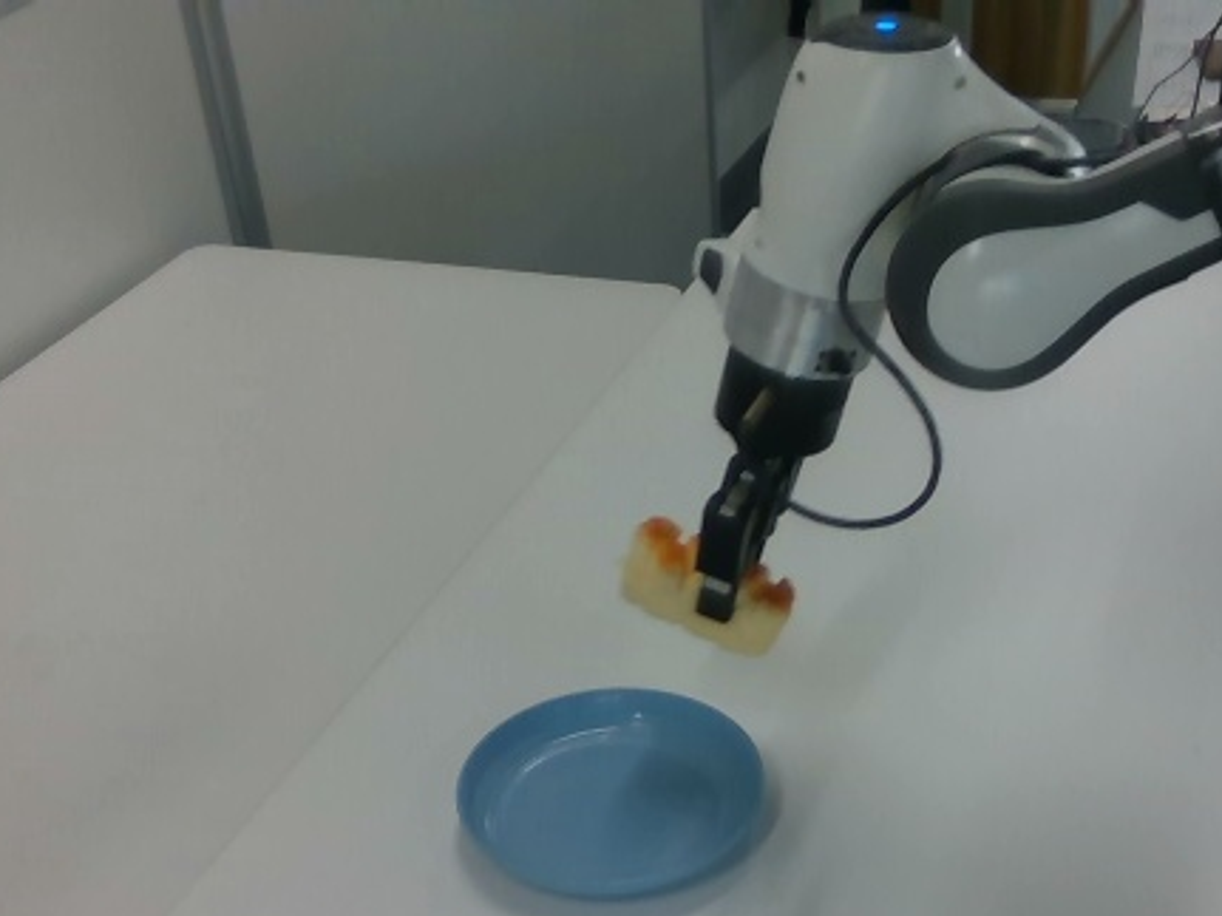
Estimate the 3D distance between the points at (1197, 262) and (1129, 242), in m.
0.035
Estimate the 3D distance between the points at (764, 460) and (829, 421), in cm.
4.3
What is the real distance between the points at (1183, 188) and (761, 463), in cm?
28.9
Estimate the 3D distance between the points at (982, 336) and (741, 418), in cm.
19.3
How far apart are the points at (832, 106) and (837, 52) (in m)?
0.026
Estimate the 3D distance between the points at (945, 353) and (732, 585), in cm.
25.5
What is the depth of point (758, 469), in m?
0.993
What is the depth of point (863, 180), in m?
0.880
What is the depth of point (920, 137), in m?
0.876
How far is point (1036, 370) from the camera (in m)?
0.845
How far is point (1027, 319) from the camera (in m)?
0.815
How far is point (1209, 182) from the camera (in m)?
0.784
